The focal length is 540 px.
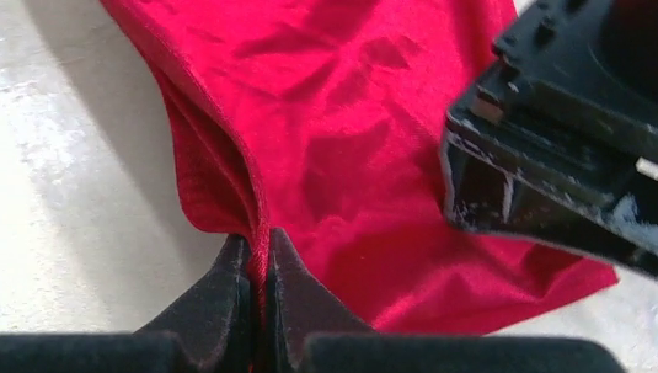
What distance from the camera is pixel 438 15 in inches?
10.27

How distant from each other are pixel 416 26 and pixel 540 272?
0.12 metres

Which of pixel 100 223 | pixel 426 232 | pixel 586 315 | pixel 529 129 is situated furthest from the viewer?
pixel 586 315

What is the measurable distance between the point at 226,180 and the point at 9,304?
0.277ft

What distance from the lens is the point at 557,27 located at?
0.16 meters

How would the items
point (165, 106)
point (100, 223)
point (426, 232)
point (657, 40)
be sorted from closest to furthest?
point (657, 40) < point (100, 223) < point (165, 106) < point (426, 232)

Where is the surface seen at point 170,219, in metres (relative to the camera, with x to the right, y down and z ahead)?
(-0.060, 0.012, 0.194)

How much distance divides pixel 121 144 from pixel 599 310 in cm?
22.5

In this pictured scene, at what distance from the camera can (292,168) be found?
0.702 feet

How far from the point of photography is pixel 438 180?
23.6 centimetres

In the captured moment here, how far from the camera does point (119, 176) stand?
0.627ft

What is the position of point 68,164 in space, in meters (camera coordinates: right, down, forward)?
(-0.095, -0.008, 0.185)

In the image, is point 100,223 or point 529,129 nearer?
point 529,129

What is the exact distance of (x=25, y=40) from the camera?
7.48 inches

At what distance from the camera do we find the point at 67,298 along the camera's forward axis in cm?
17.4

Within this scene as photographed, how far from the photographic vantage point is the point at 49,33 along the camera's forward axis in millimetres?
194

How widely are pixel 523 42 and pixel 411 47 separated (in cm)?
9.7

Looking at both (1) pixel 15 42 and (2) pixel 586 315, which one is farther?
(2) pixel 586 315

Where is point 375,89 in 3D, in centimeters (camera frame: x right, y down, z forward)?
(1.9, -4.2, 23.7)

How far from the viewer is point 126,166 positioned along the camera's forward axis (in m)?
0.19

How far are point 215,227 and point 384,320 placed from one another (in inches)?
2.89

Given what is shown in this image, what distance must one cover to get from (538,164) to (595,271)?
0.13m
